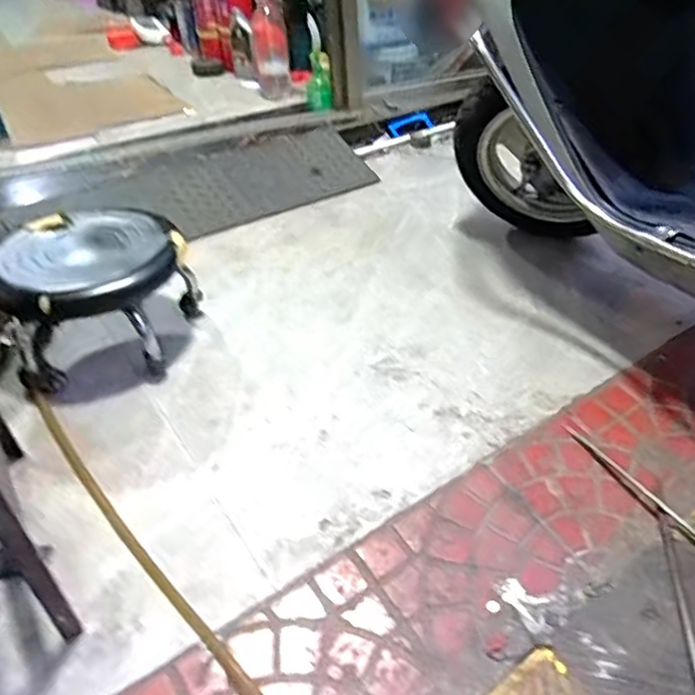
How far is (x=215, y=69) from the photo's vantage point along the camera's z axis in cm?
239.7

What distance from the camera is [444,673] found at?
76.4 centimetres

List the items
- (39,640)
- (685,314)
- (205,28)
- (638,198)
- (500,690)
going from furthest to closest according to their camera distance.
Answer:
(205,28)
(685,314)
(638,198)
(39,640)
(500,690)

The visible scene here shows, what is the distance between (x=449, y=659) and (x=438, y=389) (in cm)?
45.1

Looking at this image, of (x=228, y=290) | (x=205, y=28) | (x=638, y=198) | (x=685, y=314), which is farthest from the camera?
(x=205, y=28)

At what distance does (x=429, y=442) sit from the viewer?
1.013m

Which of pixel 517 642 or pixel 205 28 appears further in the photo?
pixel 205 28

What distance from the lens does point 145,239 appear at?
118.7cm

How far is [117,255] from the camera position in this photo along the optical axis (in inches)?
45.85

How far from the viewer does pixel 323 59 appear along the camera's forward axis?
6.695ft

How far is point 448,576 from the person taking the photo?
849 mm

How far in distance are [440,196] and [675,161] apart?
71.4 centimetres

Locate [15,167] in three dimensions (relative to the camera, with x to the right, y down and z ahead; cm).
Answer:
(-85.7, -47.4, 176.4)

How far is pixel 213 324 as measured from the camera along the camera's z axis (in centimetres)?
128.1

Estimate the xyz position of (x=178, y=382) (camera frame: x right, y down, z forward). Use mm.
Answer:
(-292, 61, 1168)

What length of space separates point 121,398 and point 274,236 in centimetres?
58.1

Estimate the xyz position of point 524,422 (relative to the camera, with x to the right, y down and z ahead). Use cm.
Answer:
(29.5, 12.3, 102.5)

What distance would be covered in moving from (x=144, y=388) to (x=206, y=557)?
0.389 meters

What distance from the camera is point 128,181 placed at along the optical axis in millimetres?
1658

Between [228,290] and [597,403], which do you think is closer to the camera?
[597,403]

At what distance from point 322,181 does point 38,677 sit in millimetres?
1308

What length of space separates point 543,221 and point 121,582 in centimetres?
112.4

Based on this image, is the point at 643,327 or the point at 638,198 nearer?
the point at 638,198
